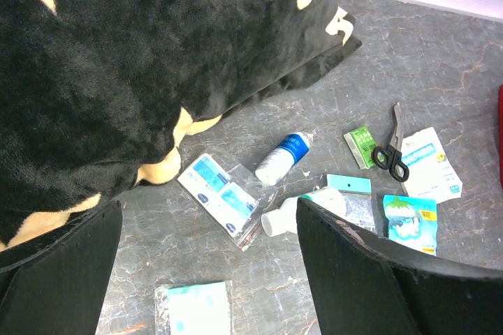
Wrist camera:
TCP to the scissors located at (386, 156) along tool axis:
0.204 m
the scissors located at (386, 156) sideways correction:
right by 0.254 m
